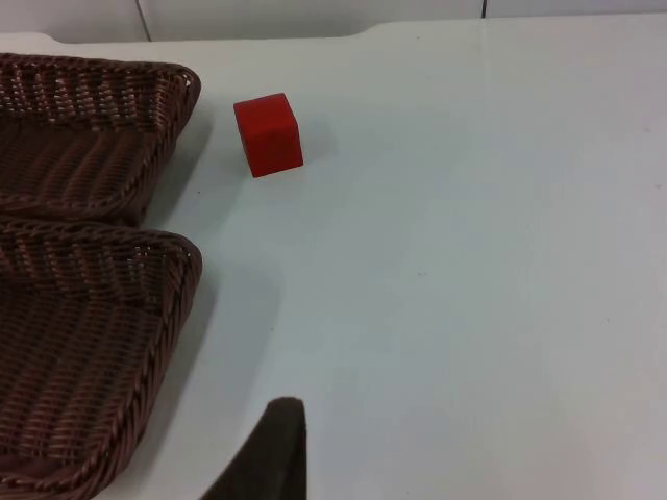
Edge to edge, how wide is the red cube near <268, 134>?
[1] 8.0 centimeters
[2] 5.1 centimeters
2
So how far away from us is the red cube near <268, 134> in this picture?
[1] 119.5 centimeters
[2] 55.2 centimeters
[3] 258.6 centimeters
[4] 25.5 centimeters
2
